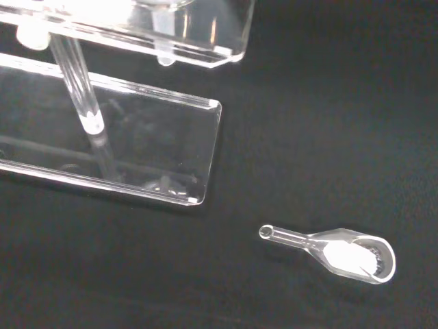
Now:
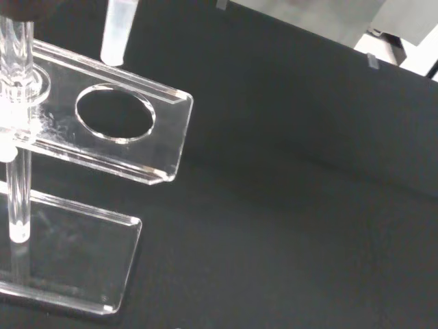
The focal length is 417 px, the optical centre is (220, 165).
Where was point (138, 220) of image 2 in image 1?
[217, 102]
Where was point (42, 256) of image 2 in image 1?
[121, 147]
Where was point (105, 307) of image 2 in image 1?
[189, 199]
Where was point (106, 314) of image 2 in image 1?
[191, 206]
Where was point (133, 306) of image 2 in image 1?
[219, 195]
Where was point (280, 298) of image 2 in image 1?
[387, 182]
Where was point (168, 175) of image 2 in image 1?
[234, 52]
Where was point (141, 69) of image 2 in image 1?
out of view
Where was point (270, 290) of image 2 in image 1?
[375, 174]
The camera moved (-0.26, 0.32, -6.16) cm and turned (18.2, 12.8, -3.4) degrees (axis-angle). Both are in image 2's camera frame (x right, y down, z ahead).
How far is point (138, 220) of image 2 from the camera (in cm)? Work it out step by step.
Same point in image 1: (217, 102)
Lens distortion: small
Without the rotation = (217, 102) rotated by (-18.2, -12.8, 3.4) degrees = (121, 233)
Disparity in x = 121 - 138 = -17 px
Pixels from centre = 121 - 220 = -99 px
Depth = (focal length * move right - pixels from centre * move ahead) / disparity = (417 * (-0.26) - (-99) * (-6.16)) / (-17) = (-108.42 - 609.84) / (-17) = -718.26 / (-17) = 42.3 cm
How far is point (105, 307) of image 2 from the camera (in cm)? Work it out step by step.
Same point in image 1: (189, 199)
Lens distortion: small
Without the rotation = (189, 199) rotated by (-18.2, -12.8, 3.4) degrees = (78, 341)
Disparity in y = 341 - 307 = 34 px
Pixels from centre = 341 - 165 = 176 px
Depth = (focal length * move down - pixels from centre * move ahead) / disparity = (417 * 0.32 - 176 * (-6.16)) / 34 = (133.44 - (-1084.16)) / 34 = 1217.6 / 34 = 35.8 cm
